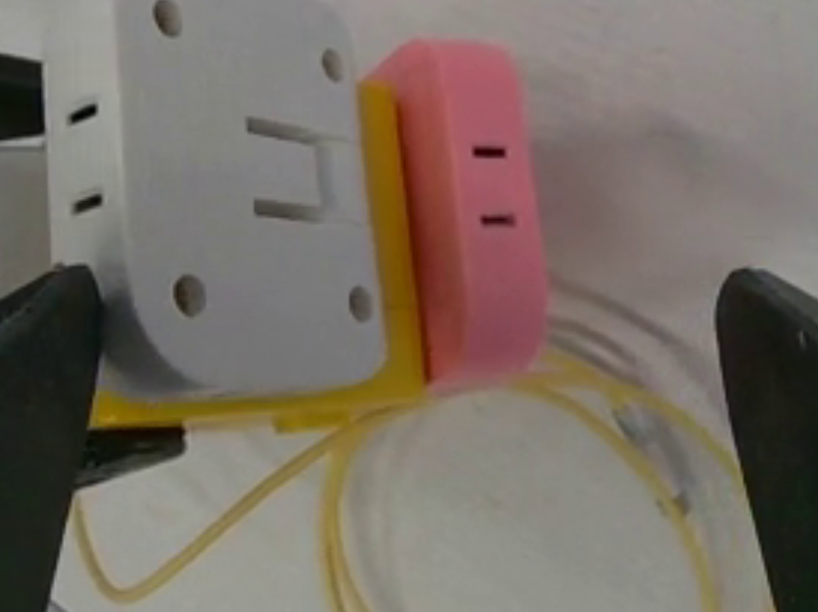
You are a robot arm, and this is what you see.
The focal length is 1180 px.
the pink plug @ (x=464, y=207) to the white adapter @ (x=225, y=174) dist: 4.5 centimeters.
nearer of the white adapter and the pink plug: The white adapter.
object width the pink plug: 2.3 centimeters.
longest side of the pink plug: 5.8 centimeters.
